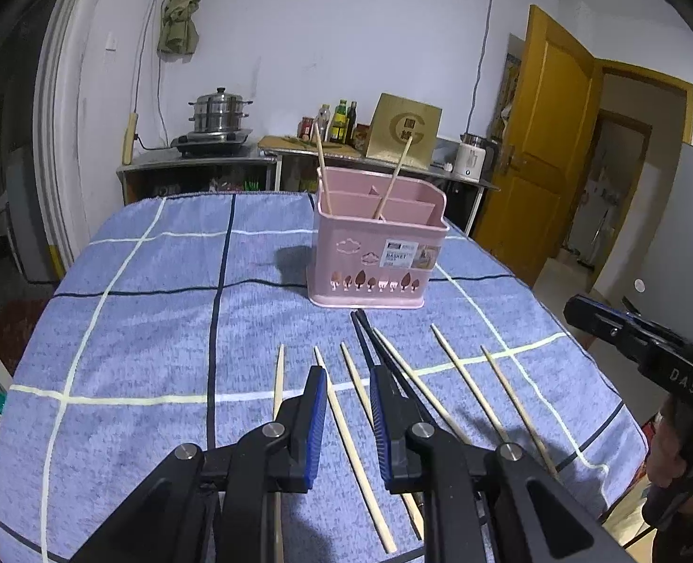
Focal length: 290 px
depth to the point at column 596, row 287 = 2241 millimetres
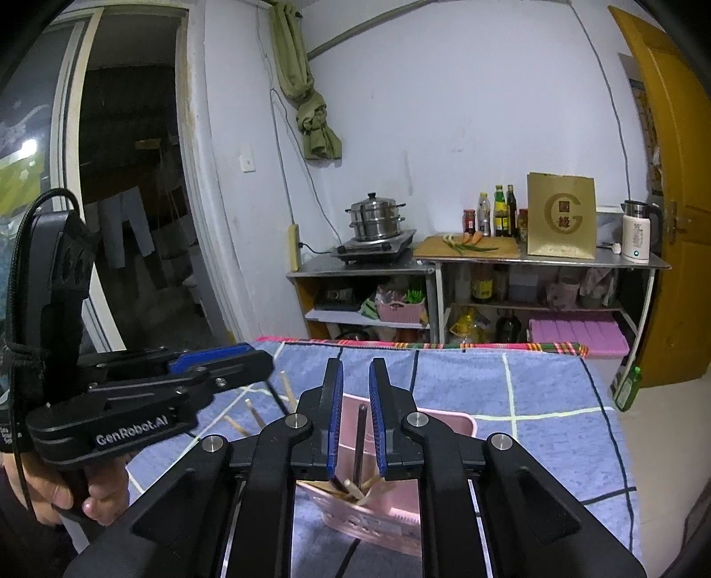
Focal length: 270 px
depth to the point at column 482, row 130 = 1097 millimetres
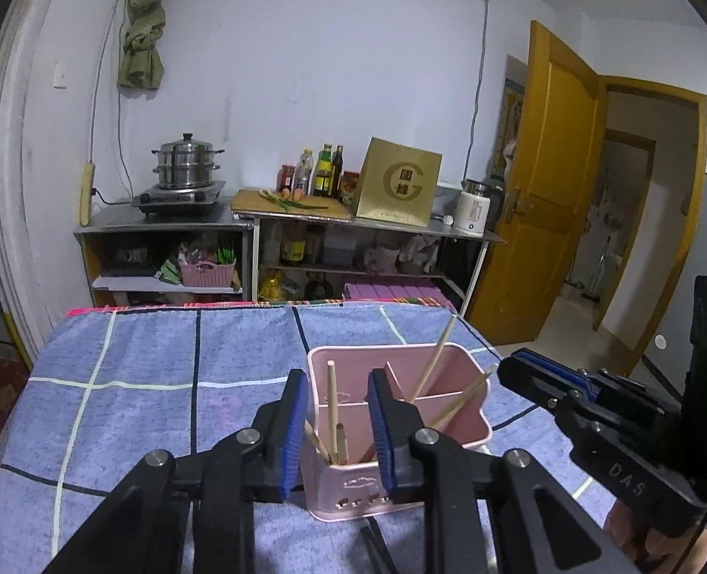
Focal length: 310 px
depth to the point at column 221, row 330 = 437 millimetres
